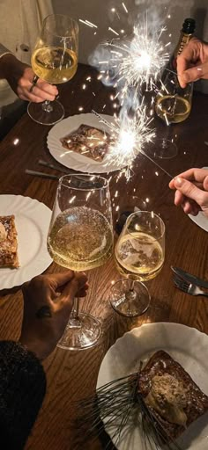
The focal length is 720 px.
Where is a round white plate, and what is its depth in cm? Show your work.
Location: (75, 156)
Opposite edges: (58, 122), (103, 172)
Apparent span = sqrt((103 - 58)**2 + (172 - 122)**2) = 67 px
Physical span ~ 15.4 cm
Distance from the camera = focal length * physical span / apparent span = 720 * 15.4 / 67 = 165.5 cm
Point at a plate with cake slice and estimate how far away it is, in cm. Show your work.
Location: (83, 143)
Opposite edges: (51, 128), (122, 166)
Apparent span = sqrt((122 - 51)**2 + (166 - 128)**2) = 81 px
Physical span ~ 18.7 cm
Distance from the camera = focal length * physical span / apparent span = 720 * 18.7 / 81 = 166.2 cm
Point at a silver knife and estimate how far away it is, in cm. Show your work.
Location: (41, 174)
Opposite edges: (25, 170), (58, 177)
Apparent span = sqrt((58 - 25)**2 + (177 - 170)**2) = 34 px
Physical span ~ 7.5 cm
Distance from the camera = focal length * physical span / apparent span = 720 * 7.5 / 34 = 158.8 cm
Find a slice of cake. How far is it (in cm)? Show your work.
Location: (87, 142)
Opposite edges: (61, 138), (108, 146)
Apparent span = sqrt((108 - 61)**2 + (146 - 138)**2) = 48 px
Physical span ~ 11.2 cm
Distance from the camera = focal length * physical span / apparent span = 720 * 11.2 / 48 = 168.0 cm
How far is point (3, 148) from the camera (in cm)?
164.5
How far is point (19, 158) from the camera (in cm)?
162.3
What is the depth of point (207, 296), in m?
1.400
